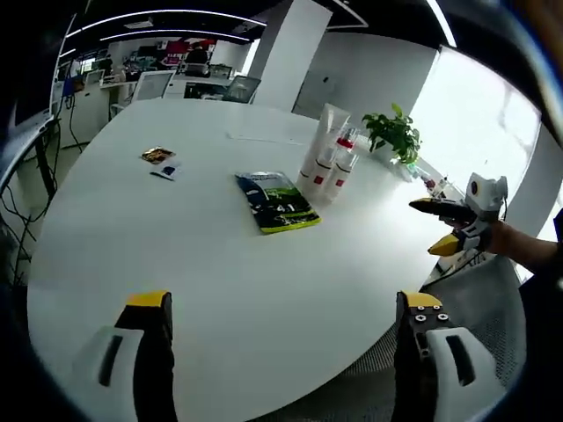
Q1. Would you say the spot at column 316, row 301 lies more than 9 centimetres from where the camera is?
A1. yes

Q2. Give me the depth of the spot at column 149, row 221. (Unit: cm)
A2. 21.0 centimetres

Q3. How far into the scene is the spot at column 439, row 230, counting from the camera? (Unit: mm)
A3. 545 millimetres

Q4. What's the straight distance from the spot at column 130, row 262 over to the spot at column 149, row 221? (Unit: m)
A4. 0.071 metres

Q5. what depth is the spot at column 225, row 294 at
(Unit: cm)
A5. 18.1 centimetres

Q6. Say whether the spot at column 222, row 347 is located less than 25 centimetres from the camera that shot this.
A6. yes

